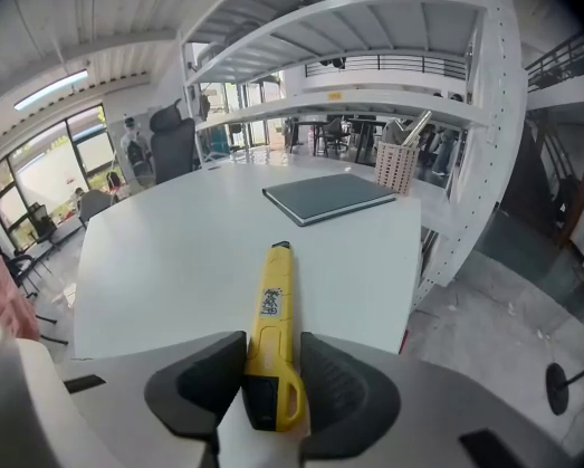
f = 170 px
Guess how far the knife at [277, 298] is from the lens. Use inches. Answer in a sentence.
The depth of the knife at [277, 298] is 4.4 inches.
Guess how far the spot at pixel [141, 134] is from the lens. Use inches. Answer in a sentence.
The depth of the spot at pixel [141, 134] is 103.9 inches.
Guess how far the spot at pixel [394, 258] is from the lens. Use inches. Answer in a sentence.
The depth of the spot at pixel [394, 258] is 6.9 inches.
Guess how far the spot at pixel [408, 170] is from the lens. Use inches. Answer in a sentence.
The depth of the spot at pixel [408, 170] is 11.6 inches.
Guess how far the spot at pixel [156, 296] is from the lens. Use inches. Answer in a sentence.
The depth of the spot at pixel [156, 296] is 5.3 inches.
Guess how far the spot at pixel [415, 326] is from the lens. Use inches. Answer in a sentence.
The depth of the spot at pixel [415, 326] is 32.3 inches.
